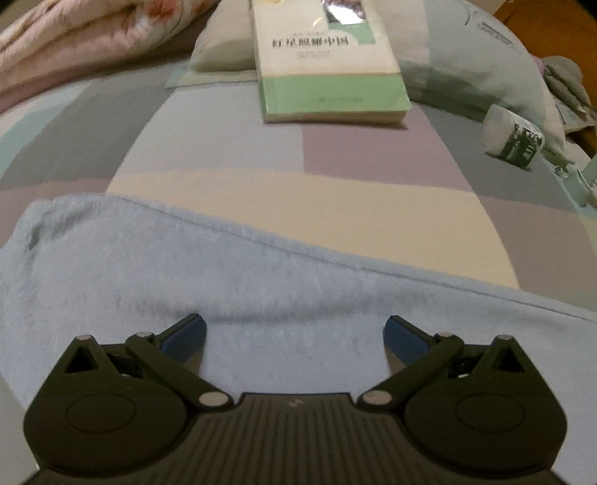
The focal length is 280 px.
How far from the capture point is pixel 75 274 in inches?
5.40

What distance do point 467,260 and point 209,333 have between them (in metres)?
0.170

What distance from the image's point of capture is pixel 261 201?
0.183 m

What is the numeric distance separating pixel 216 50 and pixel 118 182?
0.265 metres

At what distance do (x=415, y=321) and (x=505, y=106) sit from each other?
40.0 cm

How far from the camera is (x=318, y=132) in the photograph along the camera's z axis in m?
0.240

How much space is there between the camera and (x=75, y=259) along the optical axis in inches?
5.64

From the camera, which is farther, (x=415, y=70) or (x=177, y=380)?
(x=415, y=70)

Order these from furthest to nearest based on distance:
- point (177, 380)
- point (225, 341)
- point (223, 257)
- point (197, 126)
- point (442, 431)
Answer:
point (197, 126)
point (223, 257)
point (225, 341)
point (177, 380)
point (442, 431)

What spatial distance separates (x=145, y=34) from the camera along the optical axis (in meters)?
0.324

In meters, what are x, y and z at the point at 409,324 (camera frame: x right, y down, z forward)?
(0.053, 0.034, 0.120)

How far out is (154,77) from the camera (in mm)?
336

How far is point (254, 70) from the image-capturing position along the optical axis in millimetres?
322

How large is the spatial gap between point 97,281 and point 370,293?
0.162 m

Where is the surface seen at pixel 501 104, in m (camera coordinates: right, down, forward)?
(0.317, -0.226, 0.294)

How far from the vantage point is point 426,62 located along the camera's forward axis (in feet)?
0.929

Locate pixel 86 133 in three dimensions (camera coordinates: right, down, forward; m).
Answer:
(-0.248, -0.140, 0.238)

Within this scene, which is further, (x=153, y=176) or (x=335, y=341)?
(x=153, y=176)

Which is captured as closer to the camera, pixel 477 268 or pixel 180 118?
pixel 477 268

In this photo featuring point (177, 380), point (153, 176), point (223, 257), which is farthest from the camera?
point (153, 176)

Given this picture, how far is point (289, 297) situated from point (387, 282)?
57 mm

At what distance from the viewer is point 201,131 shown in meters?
0.232

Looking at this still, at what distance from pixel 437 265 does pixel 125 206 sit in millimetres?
218
